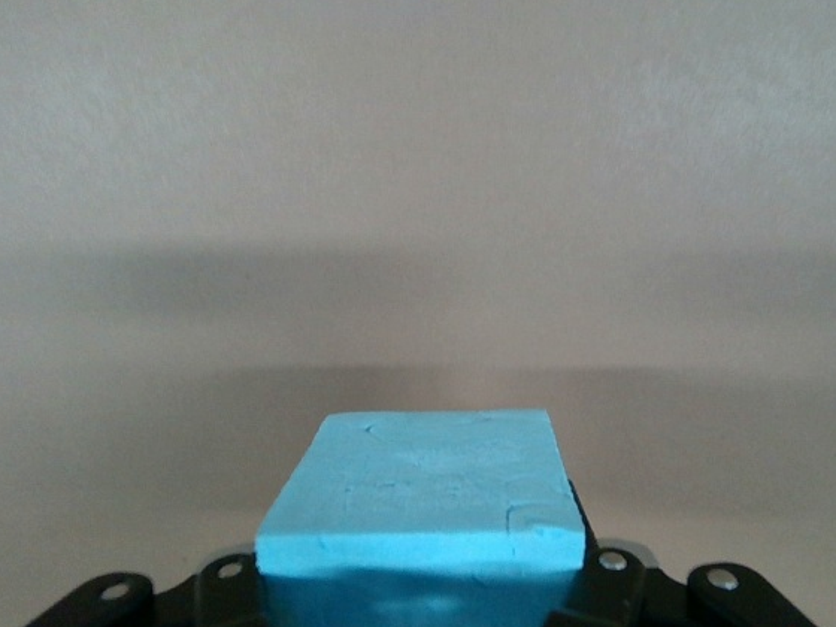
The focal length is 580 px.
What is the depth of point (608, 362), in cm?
25.9
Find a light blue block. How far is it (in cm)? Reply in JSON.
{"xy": [427, 529], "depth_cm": 10.7}
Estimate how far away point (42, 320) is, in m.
0.264
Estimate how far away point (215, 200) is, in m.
0.252
